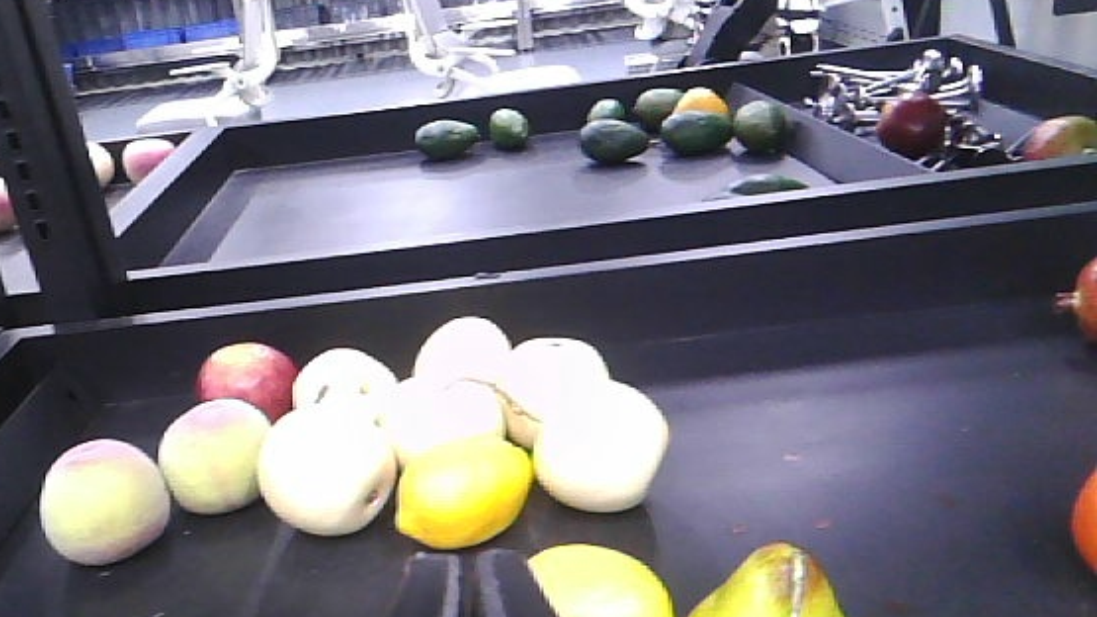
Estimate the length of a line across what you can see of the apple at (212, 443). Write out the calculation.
True size ≈ 8.1 cm
Edges: (201, 513), (220, 398)
Size in pixels = √((220 − 201)² + (513 − 398)²) = 117 px
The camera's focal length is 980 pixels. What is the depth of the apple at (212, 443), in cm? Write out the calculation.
Distance from the camera = focal length × true size / size in pixels = 980 × 8.1 / 117 = 67.8 cm
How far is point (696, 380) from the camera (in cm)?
76.4
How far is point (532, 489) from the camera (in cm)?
64.3
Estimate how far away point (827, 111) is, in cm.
136.6
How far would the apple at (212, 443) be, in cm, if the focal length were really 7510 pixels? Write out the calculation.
Distance from the camera = focal length × true size / size in pixels = 7510 × 8.1 / 117 = 519.9 cm
